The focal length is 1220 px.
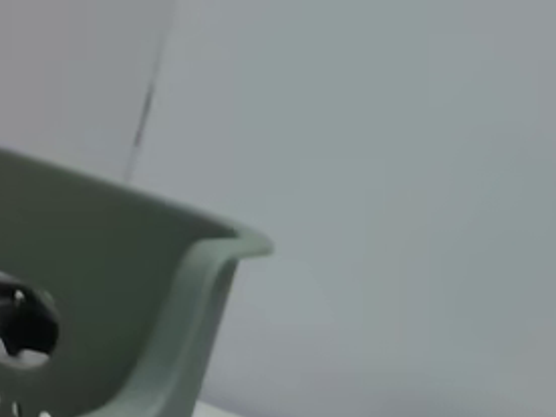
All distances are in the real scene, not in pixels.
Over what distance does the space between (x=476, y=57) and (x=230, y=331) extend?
0.870 feet

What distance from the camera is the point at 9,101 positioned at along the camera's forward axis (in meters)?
0.736

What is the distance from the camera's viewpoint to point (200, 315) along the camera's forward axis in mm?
275

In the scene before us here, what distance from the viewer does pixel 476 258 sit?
2.750 ft

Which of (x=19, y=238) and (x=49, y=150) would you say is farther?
(x=49, y=150)

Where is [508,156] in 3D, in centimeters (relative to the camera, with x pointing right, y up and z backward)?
(15.6, 3.5, -83.1)

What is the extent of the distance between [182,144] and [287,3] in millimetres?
130

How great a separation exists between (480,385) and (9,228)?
524mm

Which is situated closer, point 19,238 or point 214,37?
point 19,238

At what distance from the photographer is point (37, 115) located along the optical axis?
2.528 ft

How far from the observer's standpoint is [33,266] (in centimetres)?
37.2

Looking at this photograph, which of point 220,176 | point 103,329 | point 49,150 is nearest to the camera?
point 103,329

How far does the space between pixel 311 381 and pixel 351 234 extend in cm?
11.0

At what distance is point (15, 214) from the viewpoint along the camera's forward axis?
0.375 m

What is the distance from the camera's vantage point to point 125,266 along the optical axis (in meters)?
0.359

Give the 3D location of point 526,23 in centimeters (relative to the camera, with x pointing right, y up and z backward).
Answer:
(16.7, 12.5, -82.9)

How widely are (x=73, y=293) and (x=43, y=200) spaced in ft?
0.098

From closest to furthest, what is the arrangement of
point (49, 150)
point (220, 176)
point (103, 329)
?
point (103, 329)
point (49, 150)
point (220, 176)

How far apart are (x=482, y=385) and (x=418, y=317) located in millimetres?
64

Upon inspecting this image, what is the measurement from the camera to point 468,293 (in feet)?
2.757

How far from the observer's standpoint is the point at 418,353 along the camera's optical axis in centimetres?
85.2

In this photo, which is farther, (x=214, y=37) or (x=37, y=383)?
(x=214, y=37)

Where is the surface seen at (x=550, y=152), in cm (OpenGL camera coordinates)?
(18.2, 3.8, -82.2)
